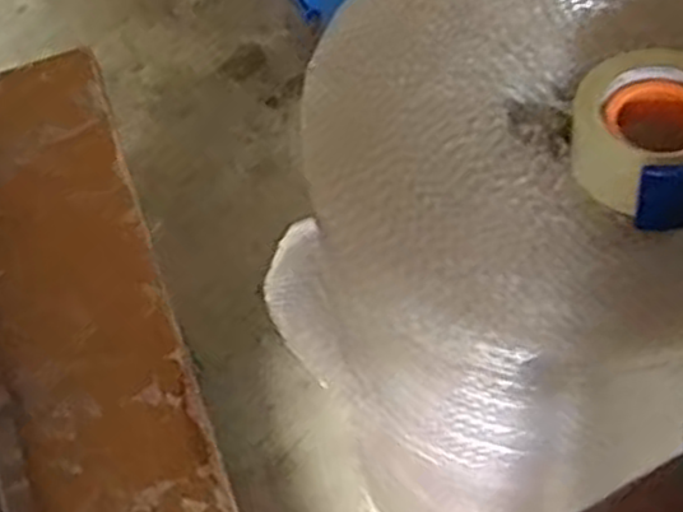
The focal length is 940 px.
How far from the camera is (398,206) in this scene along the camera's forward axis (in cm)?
65.1

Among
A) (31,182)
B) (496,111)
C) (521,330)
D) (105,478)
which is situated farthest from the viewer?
(31,182)

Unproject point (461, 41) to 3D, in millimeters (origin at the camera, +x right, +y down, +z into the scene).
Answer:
(92, -165, 715)

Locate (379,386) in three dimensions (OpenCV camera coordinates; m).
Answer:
(0.031, 0.106, 0.773)

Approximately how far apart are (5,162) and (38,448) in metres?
0.35

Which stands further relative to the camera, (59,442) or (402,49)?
(59,442)

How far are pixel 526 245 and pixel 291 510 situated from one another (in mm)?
1023

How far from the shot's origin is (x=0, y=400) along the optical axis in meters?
0.83

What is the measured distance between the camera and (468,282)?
61.0 centimetres

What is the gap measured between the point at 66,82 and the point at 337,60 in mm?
420

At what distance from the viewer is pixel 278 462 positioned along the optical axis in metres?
1.57

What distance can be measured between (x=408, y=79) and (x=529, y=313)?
8.21 inches

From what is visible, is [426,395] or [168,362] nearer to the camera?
[426,395]

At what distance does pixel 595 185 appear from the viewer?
2.102ft

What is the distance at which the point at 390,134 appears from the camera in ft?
2.23

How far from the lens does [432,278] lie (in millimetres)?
605

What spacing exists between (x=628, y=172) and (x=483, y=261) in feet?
0.37

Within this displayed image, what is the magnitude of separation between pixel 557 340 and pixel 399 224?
5.20 inches

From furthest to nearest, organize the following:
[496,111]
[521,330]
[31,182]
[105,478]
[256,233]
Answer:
[256,233] → [31,182] → [105,478] → [496,111] → [521,330]

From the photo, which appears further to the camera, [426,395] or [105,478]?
[105,478]

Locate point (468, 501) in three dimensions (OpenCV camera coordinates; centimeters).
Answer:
(12.3, 23.7, 92.2)

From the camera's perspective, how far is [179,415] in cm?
82.4

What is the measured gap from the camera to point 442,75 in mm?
702
